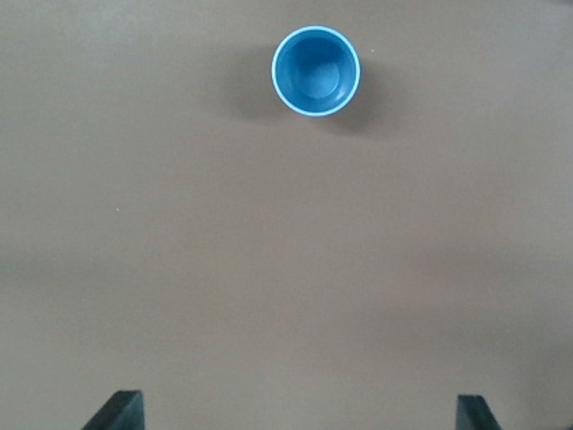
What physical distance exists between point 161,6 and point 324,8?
6.80 inches

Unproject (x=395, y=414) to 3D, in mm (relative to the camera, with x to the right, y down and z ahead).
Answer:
(138, 253, 664)

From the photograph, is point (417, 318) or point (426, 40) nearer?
point (426, 40)

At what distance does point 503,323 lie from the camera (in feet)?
2.059

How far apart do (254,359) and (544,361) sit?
0.362 metres

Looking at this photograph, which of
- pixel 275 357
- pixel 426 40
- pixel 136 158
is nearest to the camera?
pixel 426 40

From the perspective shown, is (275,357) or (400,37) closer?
(400,37)

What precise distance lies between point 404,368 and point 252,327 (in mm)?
195

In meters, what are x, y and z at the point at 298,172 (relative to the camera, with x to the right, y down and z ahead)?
(0.015, -0.048, 0.604)

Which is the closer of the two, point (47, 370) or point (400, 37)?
point (400, 37)

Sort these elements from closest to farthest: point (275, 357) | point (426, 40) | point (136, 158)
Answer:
point (426, 40) → point (136, 158) → point (275, 357)

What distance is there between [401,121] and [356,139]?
0.054m

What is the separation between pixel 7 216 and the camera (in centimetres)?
63.8

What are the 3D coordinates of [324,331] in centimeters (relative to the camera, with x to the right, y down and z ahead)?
(4.7, 14.2, 64.5)

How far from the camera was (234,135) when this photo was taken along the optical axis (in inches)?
23.62

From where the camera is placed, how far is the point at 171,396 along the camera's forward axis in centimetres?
67.8

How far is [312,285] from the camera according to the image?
633 mm

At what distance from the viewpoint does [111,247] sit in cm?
63.9

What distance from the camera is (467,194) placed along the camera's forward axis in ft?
1.955

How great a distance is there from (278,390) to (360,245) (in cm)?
21.4

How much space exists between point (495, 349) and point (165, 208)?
0.433m

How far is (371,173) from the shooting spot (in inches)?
23.57

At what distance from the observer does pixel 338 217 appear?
2.010 ft
